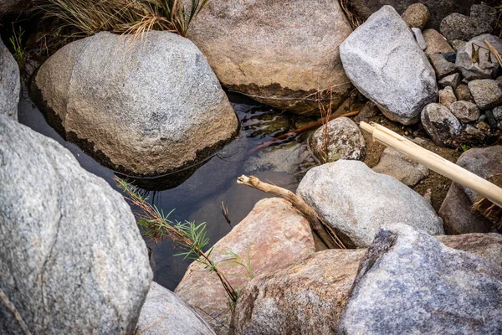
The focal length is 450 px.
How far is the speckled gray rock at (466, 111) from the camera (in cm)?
408.6
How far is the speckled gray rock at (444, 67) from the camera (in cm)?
437.5
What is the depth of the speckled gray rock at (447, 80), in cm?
429.7
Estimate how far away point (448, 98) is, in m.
4.23
